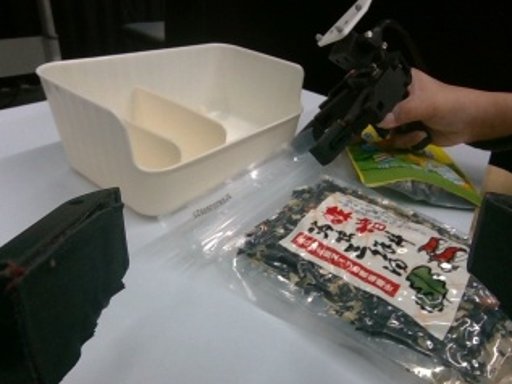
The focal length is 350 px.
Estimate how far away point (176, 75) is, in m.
0.400
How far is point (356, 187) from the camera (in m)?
0.337
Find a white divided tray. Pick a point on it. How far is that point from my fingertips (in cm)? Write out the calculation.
Where the fingertips would meet: pixel (294, 213), depth ≈ 11.4 cm
White divided tray: pixel (173, 115), depth ≈ 33.3 cm
Forward = object depth − fingertip depth = 33.3 − 11.4 = 21.9 cm
Right of the fingertips ≈ -9.6 cm
Down from the fingertips ≈ -7.9 cm
Total distance = √(forward² + right² + down²) = √(21.9² + (-9.6)² + (-7.9)²) = 25.2 cm
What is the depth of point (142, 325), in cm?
20.4
